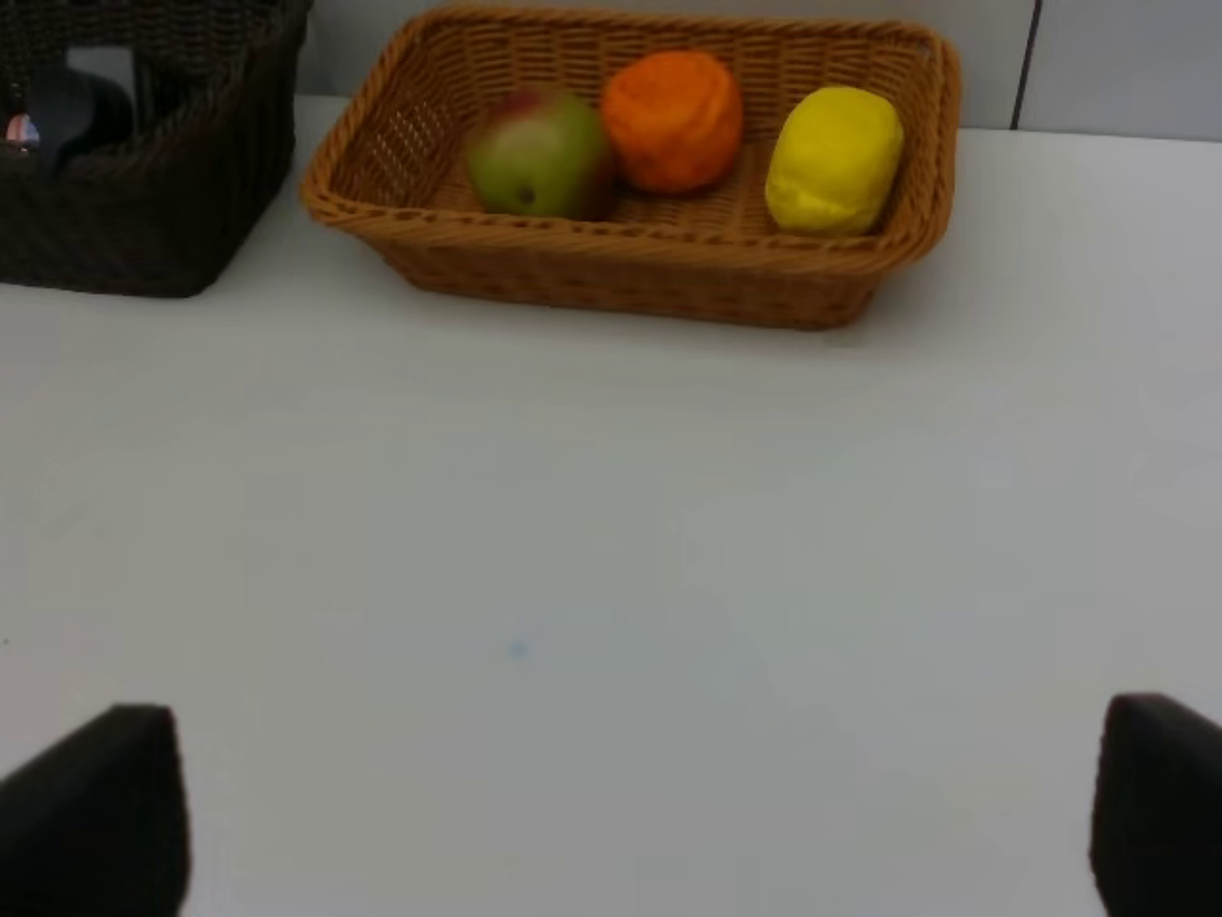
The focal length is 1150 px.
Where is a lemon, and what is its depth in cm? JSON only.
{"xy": [833, 167], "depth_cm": 52.6}
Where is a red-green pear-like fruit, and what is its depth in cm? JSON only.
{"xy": [541, 157], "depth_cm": 54.7}
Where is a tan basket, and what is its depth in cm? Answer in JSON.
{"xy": [707, 256], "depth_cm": 48.7}
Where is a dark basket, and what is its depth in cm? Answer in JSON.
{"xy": [146, 214], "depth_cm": 53.9}
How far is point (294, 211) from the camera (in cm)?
65.4
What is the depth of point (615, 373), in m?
0.54
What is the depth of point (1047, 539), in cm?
45.6
